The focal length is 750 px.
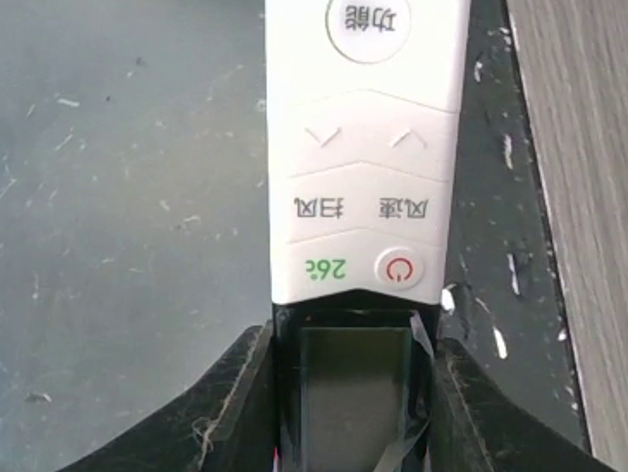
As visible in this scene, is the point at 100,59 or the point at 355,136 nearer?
the point at 355,136

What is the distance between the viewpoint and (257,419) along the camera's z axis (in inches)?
3.77

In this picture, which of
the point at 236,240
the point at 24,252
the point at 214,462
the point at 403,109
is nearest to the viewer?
the point at 214,462

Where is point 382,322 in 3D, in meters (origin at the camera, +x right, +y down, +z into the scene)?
(0.012, 0.015, 0.125)

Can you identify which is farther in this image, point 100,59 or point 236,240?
point 100,59

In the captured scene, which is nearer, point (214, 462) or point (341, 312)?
point (214, 462)

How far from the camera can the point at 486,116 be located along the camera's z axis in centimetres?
34.8

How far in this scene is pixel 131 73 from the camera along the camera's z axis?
49.1cm

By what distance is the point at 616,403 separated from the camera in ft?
1.00

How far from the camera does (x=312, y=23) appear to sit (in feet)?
0.34

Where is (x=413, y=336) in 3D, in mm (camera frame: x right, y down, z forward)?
(17, 17, 126)

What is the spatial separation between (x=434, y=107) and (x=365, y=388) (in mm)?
51

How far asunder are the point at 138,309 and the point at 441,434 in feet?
1.33

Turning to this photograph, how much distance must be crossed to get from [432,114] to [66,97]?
46.5cm

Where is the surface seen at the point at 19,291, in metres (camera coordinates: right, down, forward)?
(-0.209, 0.040, 0.546)

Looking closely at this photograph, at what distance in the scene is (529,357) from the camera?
12.90 inches

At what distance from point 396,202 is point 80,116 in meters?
0.44

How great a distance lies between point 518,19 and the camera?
342mm

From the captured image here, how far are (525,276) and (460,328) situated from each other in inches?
1.59

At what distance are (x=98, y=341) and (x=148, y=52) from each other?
189mm

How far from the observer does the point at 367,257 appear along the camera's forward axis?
119 mm

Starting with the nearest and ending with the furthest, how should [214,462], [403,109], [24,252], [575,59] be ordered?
1. [214,462]
2. [403,109]
3. [575,59]
4. [24,252]

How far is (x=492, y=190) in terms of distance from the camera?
0.34 metres
